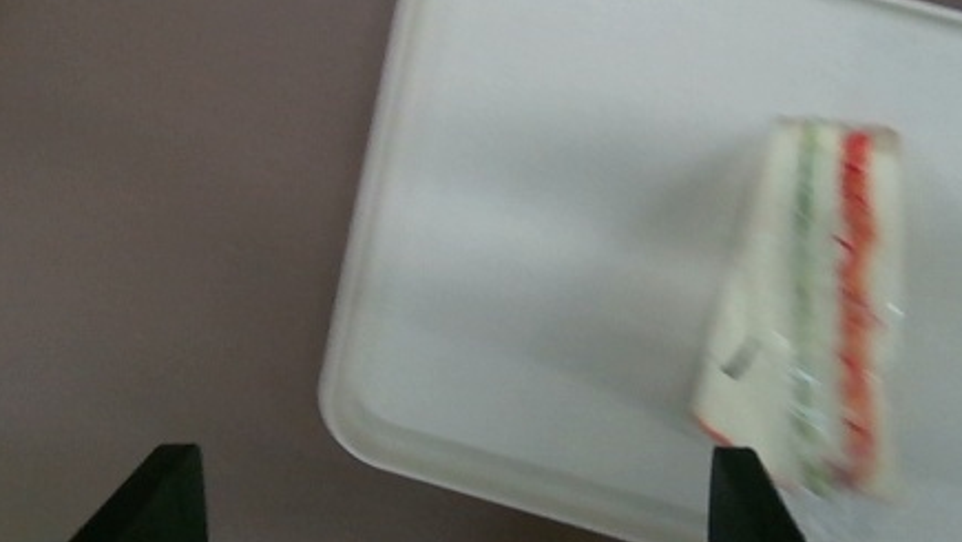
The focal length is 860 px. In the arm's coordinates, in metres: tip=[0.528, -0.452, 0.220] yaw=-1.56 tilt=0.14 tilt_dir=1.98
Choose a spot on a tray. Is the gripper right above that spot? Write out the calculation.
Tray: pixel (547, 215)
Going straight down, the gripper lands at: (559, 194)
Gap right in the image ≈ -0.005 m
Gap up in the image ≈ -0.010 m
Image right, in the arm's axes = (cos(yaw), sin(yaw)) = (cos(-1.56), sin(-1.56)) = (0.011, -1.000)
Image up, in the arm's axes = (-sin(yaw), cos(yaw)) = (1.000, 0.011)
Move = gap right × image right + gap up × image up = -0.005 × (0.011, -1.000) + (-0.010) × (1.000, 0.011) = (-0.010, 0.005) m
Goal = tip + move = (0.528, -0.452) + (-0.010, 0.005) = (0.518, -0.447) m
Distance to move = √((-0.010)² + 0.005²) = 0.011 m
Lined up (within 0.02 m)? 0.011 < 0.02, so yes
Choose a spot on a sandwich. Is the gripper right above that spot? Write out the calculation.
Sandwich: pixel (819, 308)
Going straight down, the gripper lands at: (559, 194)
Gap right in the image ≈ 0.105 m
Gap up in the image ≈ -0.036 m
Image right, in the arm's axes = (cos(yaw), sin(yaw)) = (cos(-1.56), sin(-1.56)) = (0.011, -1.000)
Image up, in the arm's axes = (-sin(yaw), cos(yaw)) = (1.000, 0.011)
Move = gap right × image right + gap up × image up = 0.105 × (0.011, -1.000) + (-0.036) × (1.000, 0.011) = (-0.035, -0.105) m
Goal = tip + move = (0.528, -0.452) + (-0.035, -0.105) = (0.493, -0.557) m
Distance to move = √((-0.035)² + (-0.105)²) = 0.111 m
Lined up (within 0.02 m)? 0.111 ≥ 0.02, so no
